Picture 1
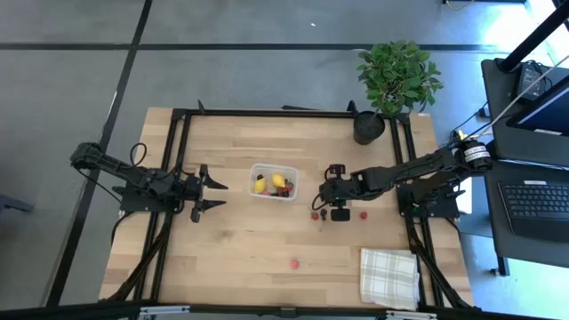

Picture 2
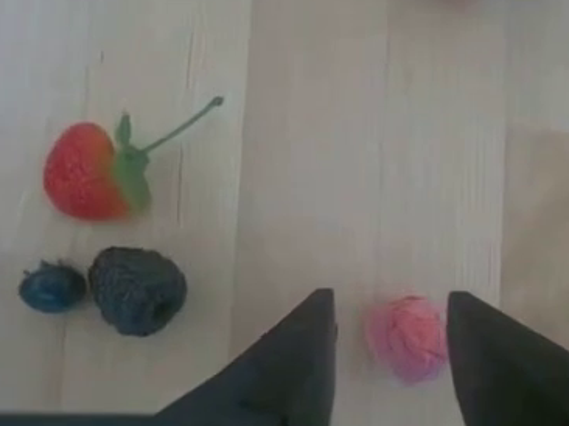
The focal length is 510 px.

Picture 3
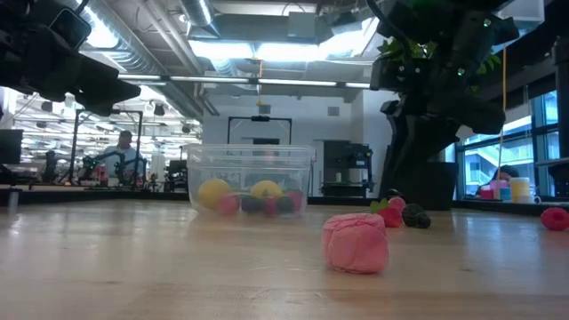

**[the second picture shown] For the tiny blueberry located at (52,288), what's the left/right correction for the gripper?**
Left by 8.8cm.

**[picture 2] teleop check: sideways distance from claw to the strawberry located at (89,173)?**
Left by 7.8cm.

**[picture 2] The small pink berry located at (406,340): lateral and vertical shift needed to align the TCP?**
Right by 1.1cm, then down by 2.7cm.

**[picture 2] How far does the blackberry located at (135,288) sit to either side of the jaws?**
Left by 6.5cm.

